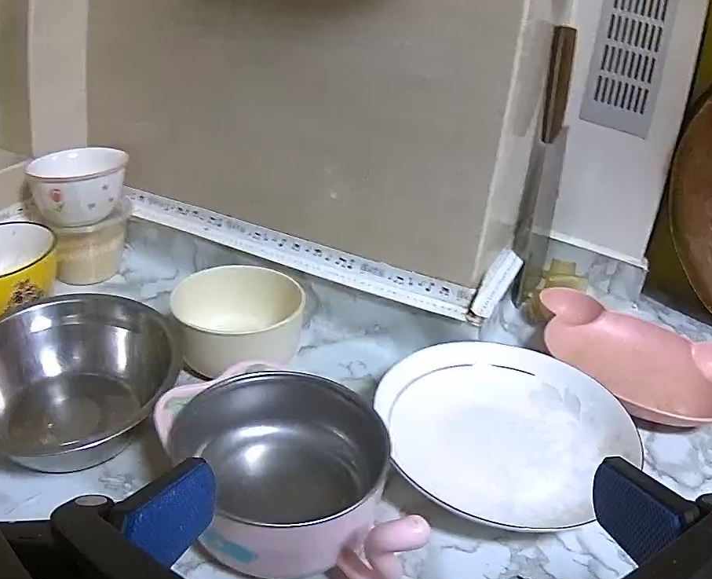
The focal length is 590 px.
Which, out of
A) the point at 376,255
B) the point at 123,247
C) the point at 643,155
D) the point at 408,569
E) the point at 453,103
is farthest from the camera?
the point at 123,247

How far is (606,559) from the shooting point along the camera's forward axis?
33.5 centimetres

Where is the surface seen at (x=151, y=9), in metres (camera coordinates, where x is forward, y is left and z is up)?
(0.525, 0.212, 0.285)

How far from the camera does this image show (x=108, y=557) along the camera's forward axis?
7.7 cm

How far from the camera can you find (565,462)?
406mm

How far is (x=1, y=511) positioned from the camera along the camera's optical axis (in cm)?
32.3

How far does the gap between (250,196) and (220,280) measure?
9.3 centimetres

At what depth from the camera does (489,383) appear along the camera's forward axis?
0.47 meters

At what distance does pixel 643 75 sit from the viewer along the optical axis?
1.832 feet

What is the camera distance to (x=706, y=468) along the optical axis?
0.41 metres

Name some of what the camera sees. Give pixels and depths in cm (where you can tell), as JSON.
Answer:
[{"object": "cream bowl", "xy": [238, 319]}, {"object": "grey-veined marble worktop", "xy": [350, 349], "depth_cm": 52.8}, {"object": "looped handle", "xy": [385, 556], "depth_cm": 28.0}, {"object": "large stainless steel bowl", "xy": [60, 380], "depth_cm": 44.2}]

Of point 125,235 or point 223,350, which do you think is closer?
point 223,350

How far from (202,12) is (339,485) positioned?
1.420 feet

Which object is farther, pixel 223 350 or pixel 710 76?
pixel 710 76

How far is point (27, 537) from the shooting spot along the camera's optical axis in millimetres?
84

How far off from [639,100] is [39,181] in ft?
2.07

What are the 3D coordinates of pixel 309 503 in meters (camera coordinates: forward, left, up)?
(0.336, 0.029, -0.128)

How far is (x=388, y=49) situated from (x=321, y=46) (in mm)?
61
